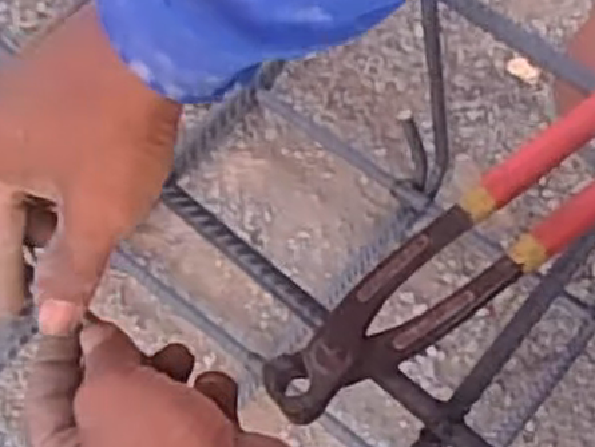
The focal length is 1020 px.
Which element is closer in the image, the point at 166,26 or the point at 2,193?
the point at 166,26

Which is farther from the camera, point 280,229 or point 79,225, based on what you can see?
point 280,229

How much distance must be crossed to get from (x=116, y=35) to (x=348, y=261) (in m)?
0.403

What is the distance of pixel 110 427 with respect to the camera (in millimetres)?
355

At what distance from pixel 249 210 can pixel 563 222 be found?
0.395 meters

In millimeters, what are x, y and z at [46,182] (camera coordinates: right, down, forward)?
(-93, -15, 390)

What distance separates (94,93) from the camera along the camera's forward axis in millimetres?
378

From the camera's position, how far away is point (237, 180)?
77.8 centimetres

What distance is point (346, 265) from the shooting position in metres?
0.742

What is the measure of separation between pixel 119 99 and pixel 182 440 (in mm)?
124

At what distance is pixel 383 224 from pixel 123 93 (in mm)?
401

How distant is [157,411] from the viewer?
0.358m

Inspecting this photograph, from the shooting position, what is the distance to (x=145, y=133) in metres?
0.383

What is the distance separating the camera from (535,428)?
67.5 centimetres

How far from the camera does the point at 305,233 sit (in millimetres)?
759

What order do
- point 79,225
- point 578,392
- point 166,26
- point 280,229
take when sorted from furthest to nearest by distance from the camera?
1. point 280,229
2. point 578,392
3. point 79,225
4. point 166,26

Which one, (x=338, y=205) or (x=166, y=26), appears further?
(x=338, y=205)

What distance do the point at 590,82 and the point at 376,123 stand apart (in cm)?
34.9

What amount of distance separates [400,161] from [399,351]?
15.63 inches

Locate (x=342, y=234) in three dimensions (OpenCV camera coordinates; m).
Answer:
(0.034, 0.008, 0.755)

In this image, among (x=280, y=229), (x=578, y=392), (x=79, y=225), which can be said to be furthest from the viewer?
(x=280, y=229)

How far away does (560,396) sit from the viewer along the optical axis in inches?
26.94

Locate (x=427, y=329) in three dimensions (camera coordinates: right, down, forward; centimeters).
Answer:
(5.0, 4.1, 39.5)
